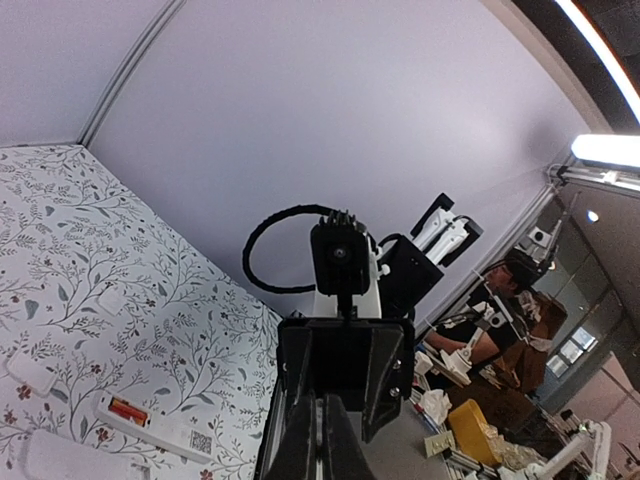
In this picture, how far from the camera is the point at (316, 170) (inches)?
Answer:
30.0 inches
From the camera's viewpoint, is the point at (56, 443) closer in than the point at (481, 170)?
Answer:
yep
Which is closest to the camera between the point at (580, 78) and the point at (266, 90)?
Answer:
the point at (266, 90)
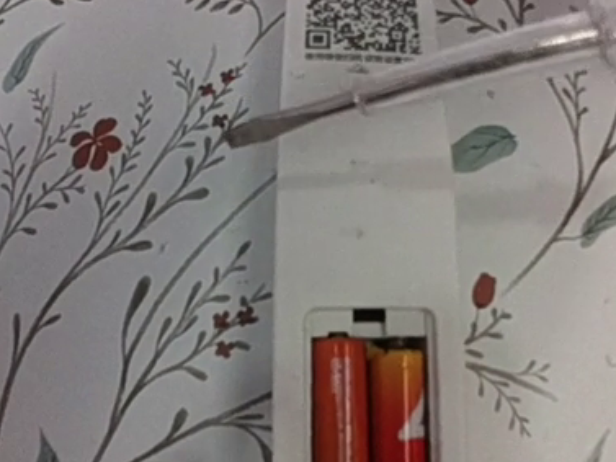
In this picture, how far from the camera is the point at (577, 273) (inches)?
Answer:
4.8 inches
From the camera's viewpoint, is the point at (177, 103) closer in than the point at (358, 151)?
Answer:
nope
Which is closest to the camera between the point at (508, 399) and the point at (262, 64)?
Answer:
the point at (508, 399)
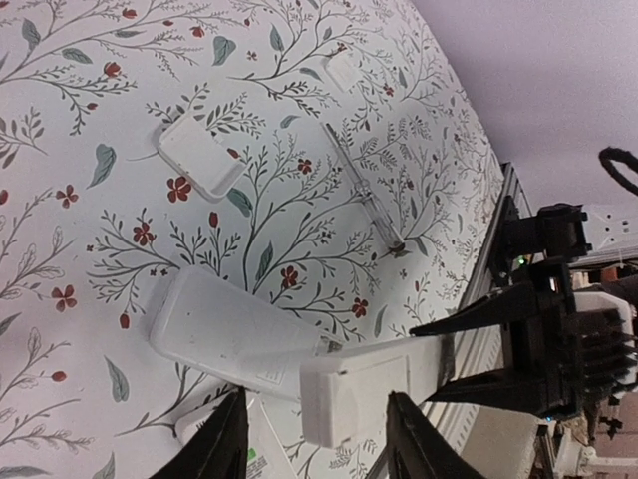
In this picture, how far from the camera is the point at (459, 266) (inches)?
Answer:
15.6 inches
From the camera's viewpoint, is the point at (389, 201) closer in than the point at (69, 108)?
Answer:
nope
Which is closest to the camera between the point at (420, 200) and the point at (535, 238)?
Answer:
the point at (420, 200)
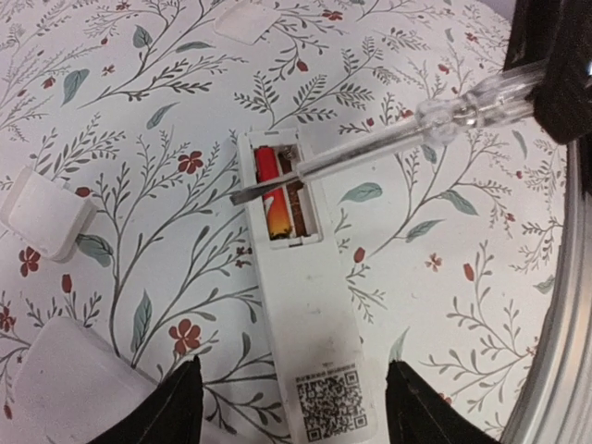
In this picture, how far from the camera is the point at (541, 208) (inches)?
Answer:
7.6 inches
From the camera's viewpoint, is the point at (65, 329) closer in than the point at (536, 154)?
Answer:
yep
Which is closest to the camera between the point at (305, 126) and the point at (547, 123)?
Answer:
the point at (547, 123)
